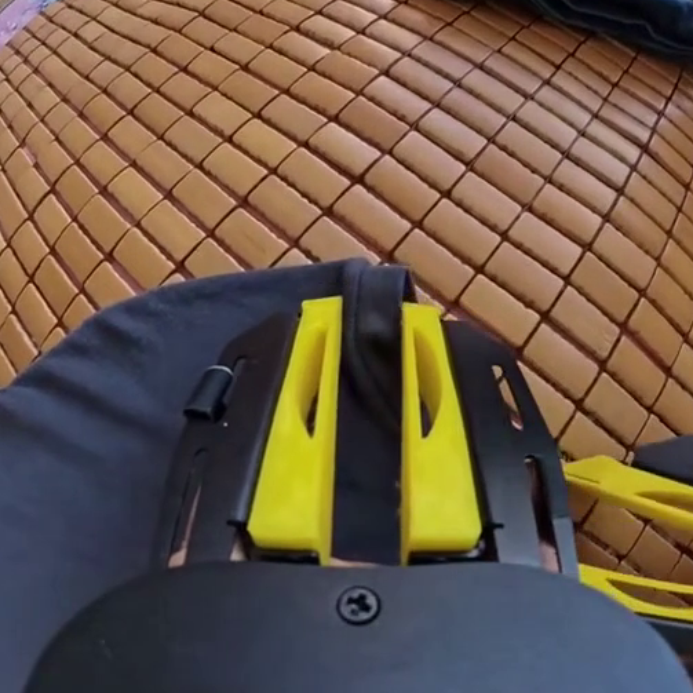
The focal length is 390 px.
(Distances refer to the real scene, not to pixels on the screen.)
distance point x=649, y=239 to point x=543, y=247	3.1 inches.
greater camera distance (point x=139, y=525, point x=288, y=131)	Point x=288, y=131.
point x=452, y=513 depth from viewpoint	2.7 inches.
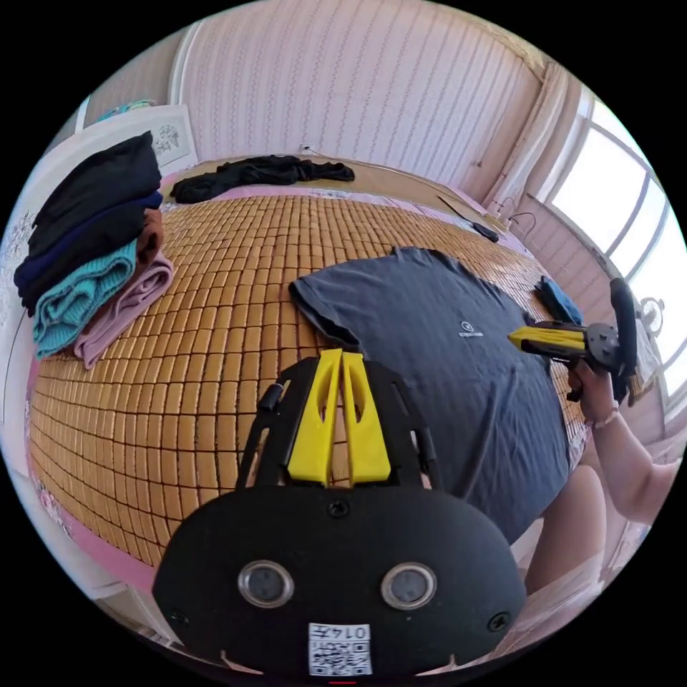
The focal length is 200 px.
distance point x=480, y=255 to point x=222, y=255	32.7 inches.
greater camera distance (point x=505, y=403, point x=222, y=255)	Point x=222, y=255.
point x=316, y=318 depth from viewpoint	11.7 inches.
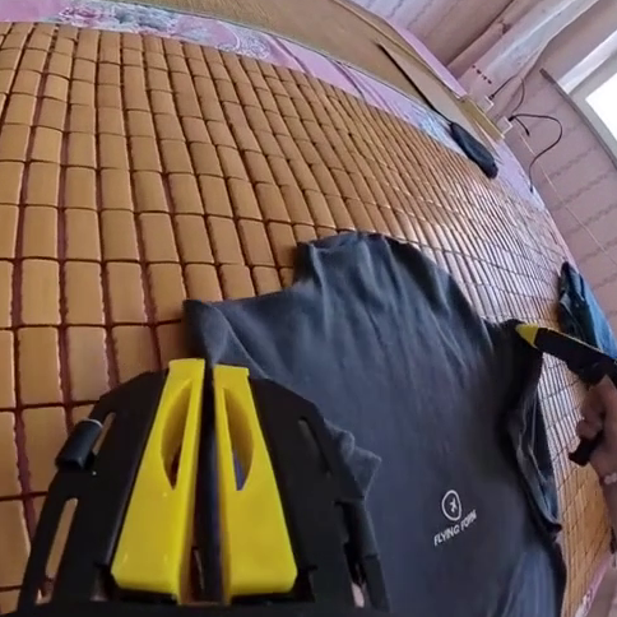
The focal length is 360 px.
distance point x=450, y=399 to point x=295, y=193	9.4 inches.
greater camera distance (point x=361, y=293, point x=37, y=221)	Point x=361, y=293.
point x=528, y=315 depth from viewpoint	23.1 inches.
